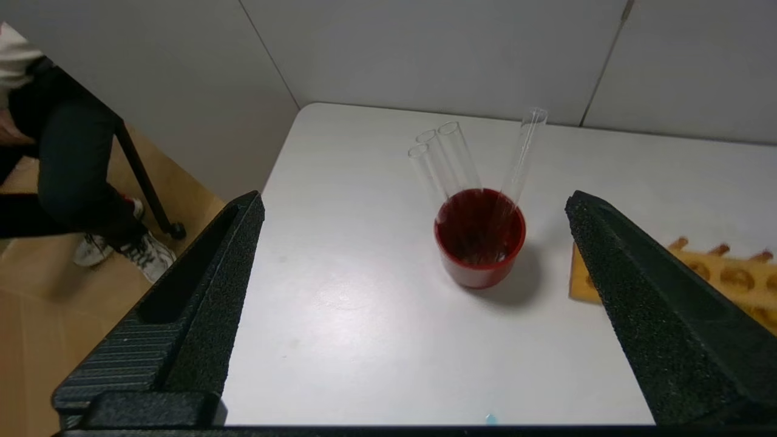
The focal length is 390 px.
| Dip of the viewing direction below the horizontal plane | 63° |
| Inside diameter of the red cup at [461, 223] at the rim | 0.07 m |
